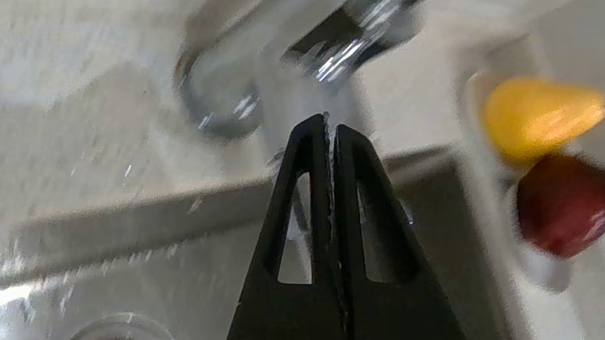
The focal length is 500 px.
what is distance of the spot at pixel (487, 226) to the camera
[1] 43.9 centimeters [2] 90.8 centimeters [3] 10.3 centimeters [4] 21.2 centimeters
[1] 43.9 centimeters
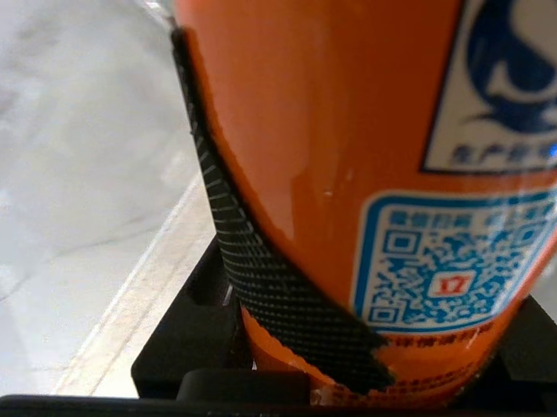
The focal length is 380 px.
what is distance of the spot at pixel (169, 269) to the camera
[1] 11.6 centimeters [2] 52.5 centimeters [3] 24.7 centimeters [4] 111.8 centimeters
[2] 52.5 centimeters
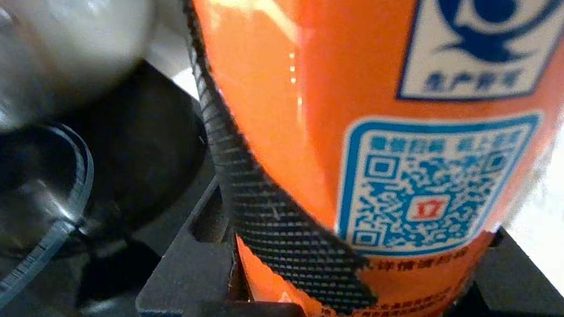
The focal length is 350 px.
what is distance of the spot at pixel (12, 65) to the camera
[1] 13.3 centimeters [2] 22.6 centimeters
[2] 22.6 centimeters
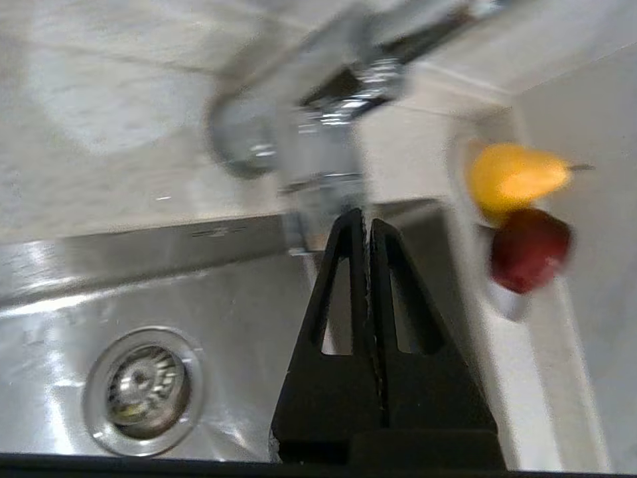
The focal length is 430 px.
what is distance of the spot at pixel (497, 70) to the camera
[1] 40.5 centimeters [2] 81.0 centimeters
[1] 40.5 centimeters
